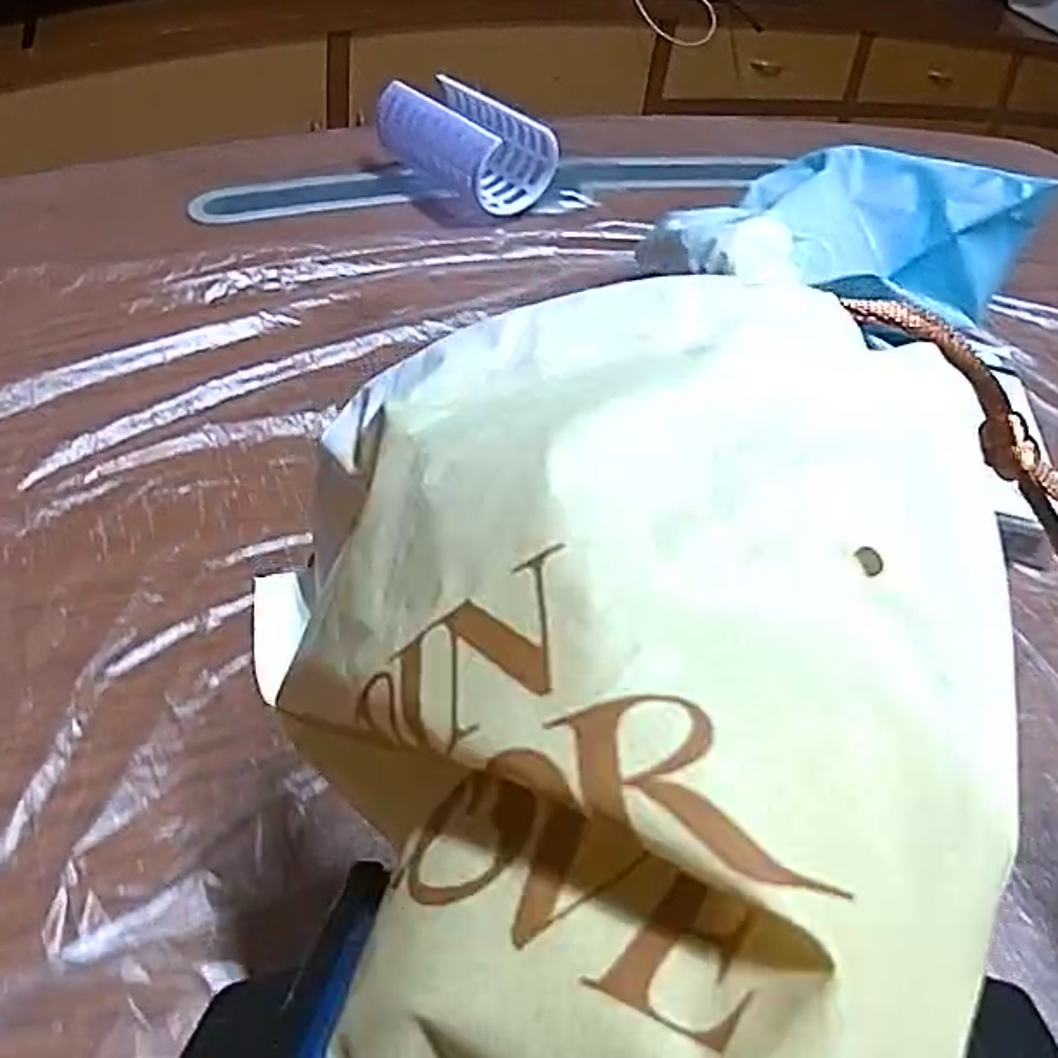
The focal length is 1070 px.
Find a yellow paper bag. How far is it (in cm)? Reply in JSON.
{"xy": [659, 640], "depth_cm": 8.3}
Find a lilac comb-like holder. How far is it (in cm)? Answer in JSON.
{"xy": [476, 147], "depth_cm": 34.6}
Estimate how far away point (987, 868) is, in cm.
7.9
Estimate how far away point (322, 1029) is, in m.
0.08
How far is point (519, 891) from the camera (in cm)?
8.0
